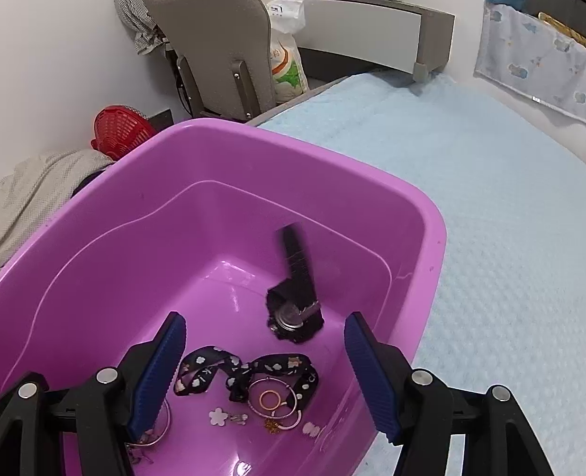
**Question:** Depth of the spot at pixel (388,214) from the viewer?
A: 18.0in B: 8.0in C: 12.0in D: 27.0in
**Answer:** B: 8.0in

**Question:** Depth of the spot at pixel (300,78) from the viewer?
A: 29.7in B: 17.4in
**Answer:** A: 29.7in

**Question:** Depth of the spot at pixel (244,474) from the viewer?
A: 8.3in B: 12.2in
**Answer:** A: 8.3in

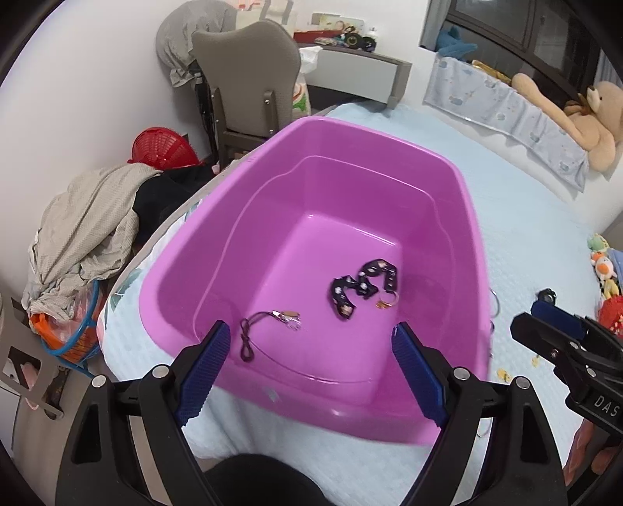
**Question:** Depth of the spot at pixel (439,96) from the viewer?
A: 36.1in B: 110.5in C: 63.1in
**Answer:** A: 36.1in

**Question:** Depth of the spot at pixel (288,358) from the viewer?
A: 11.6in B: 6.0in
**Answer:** A: 11.6in

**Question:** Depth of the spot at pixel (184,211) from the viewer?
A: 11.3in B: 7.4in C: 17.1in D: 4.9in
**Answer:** C: 17.1in

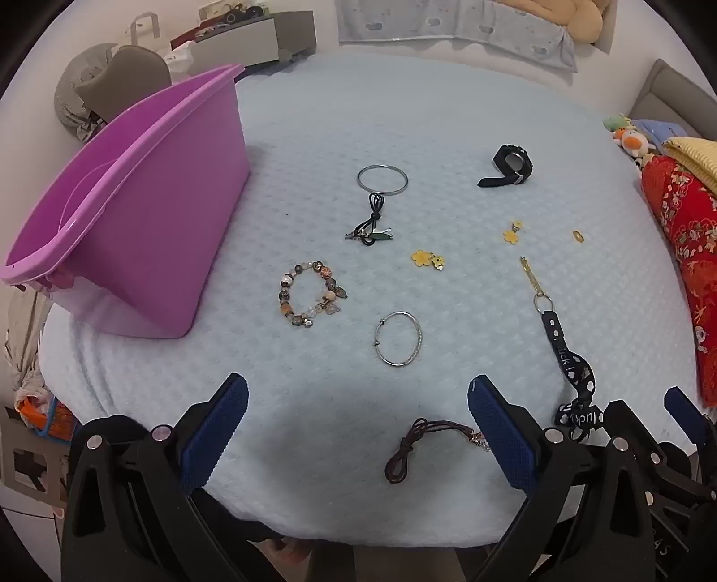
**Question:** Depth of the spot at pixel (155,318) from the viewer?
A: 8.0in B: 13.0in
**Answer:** A: 8.0in

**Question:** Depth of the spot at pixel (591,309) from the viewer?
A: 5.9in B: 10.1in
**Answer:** B: 10.1in

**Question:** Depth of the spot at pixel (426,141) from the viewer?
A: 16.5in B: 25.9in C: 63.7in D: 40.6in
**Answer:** A: 16.5in

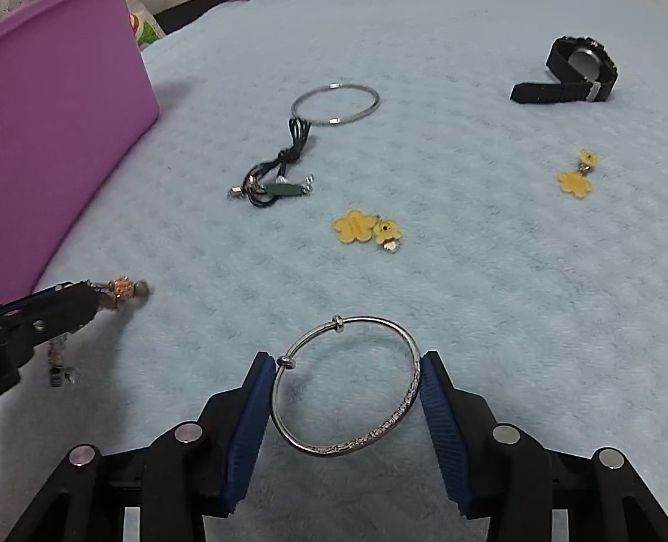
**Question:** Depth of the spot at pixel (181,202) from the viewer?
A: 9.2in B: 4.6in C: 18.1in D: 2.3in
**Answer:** A: 9.2in

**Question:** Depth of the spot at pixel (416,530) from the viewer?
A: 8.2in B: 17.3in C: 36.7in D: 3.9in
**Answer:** D: 3.9in

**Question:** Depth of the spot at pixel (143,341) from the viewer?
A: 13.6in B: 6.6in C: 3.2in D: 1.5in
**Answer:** B: 6.6in

